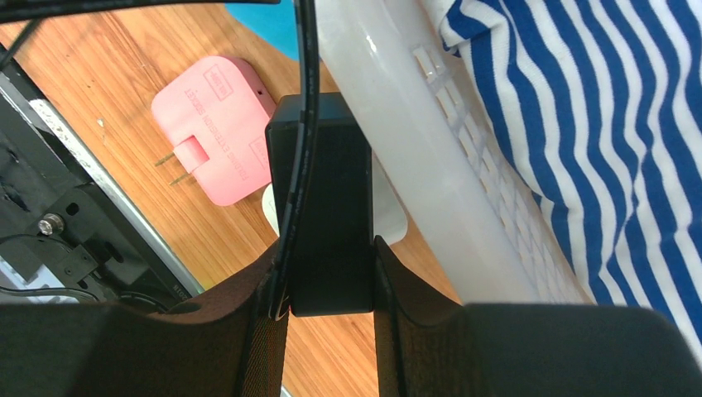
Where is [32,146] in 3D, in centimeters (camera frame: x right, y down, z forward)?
(-19.3, -3.0, 21.6)

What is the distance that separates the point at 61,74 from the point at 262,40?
0.397 ft

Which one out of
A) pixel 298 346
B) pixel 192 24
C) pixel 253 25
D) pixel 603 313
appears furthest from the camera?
pixel 298 346

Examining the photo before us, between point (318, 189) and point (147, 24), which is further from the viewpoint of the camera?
point (147, 24)

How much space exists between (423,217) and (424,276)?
126mm

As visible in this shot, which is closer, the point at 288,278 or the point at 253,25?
the point at 288,278

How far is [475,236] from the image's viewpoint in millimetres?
81

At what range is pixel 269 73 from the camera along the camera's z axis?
0.173m

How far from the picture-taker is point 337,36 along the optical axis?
72 millimetres

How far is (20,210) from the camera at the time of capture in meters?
0.228

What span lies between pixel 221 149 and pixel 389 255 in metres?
0.104

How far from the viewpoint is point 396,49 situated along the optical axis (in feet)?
0.238

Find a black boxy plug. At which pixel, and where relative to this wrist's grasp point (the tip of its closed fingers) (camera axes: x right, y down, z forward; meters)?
(327,198), offset (-0.001, -0.019, -0.034)

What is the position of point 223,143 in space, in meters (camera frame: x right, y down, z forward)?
(-0.061, -0.026, 0.174)

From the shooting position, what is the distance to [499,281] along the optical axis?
8.2cm

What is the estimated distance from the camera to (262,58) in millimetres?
172

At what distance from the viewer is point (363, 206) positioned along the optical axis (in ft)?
0.387

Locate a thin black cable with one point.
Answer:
(309, 100)

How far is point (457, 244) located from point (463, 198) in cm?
1.1
